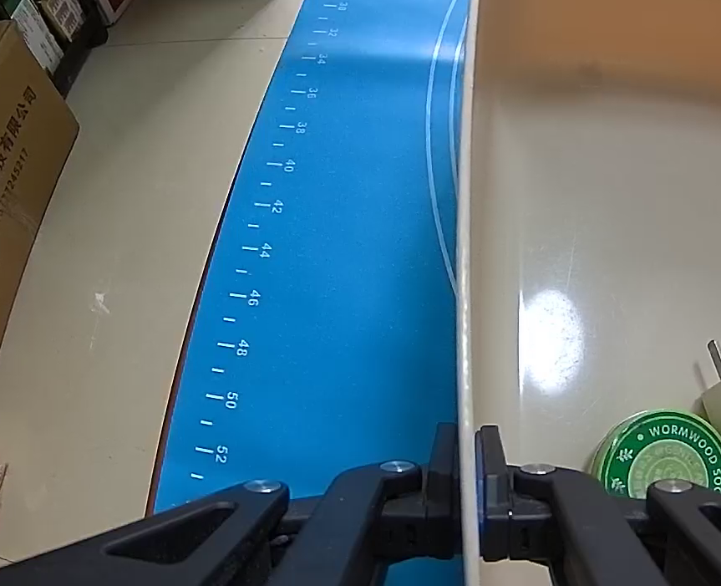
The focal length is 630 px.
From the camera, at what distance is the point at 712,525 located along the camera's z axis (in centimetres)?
7.0

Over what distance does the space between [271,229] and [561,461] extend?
13.9cm

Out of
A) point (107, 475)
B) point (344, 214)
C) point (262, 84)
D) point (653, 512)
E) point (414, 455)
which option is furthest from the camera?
point (262, 84)

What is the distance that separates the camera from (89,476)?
26.66 inches

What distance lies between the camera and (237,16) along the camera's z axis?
946 mm

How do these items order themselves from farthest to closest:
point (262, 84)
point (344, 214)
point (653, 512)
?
point (262, 84), point (344, 214), point (653, 512)

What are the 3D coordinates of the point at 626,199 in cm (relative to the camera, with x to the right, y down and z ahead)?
(10.5, -3.8, 23.1)

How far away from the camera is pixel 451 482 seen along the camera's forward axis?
10.0 centimetres

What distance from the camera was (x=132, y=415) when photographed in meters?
0.700

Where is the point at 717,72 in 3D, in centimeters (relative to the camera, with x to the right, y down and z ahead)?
(15.8, -10.2, 23.7)

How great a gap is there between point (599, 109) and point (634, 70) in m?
0.026

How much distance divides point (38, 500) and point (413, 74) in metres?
0.685

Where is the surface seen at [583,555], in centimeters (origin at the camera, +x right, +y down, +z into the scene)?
(2.6, 3.2, 6.8)

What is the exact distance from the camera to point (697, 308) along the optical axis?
0.686 ft

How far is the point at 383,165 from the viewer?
0.825 ft

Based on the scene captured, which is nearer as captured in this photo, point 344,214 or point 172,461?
point 172,461

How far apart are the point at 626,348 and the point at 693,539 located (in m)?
0.150

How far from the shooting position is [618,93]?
24.9cm

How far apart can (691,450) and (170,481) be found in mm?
177

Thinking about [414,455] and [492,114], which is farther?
[492,114]

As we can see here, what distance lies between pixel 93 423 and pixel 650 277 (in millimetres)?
673

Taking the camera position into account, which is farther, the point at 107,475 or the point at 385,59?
the point at 107,475

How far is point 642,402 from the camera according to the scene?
0.198 meters
